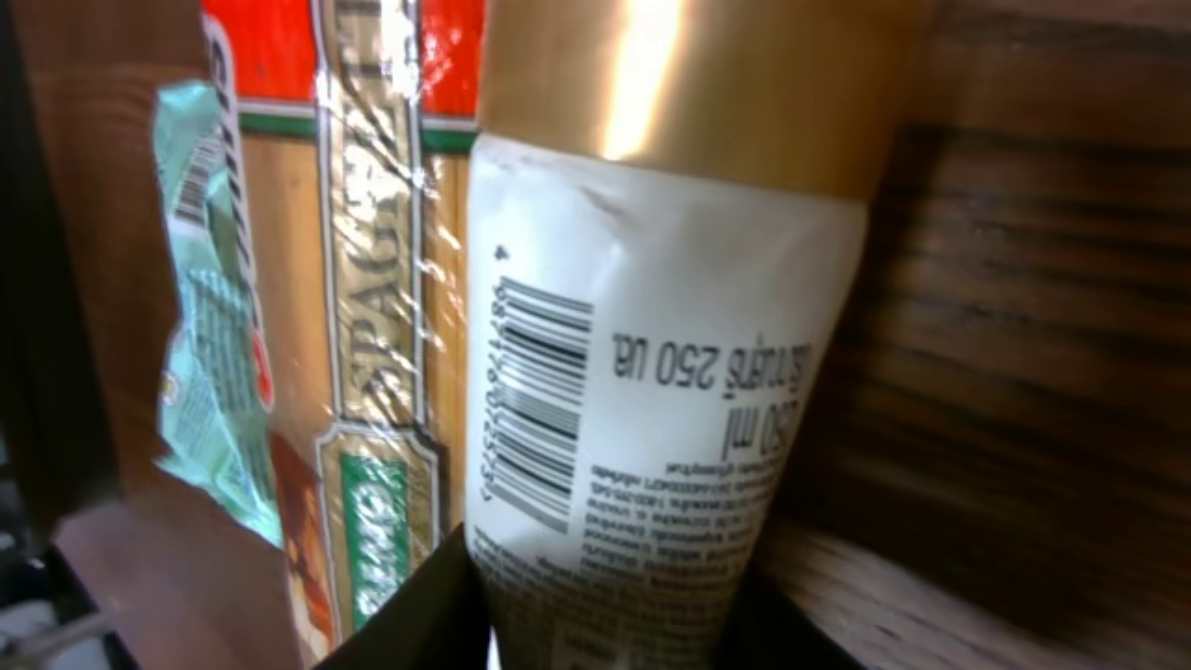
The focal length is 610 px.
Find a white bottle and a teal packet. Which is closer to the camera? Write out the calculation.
White bottle: at (667, 224), depth ≈ 5.4 cm
Teal packet: at (213, 415), depth ≈ 16.4 cm
Depths: 5.4 < 16.4
Closer to the camera: white bottle
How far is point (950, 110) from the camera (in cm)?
7.5
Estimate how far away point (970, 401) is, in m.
0.081
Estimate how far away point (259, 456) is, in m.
0.154
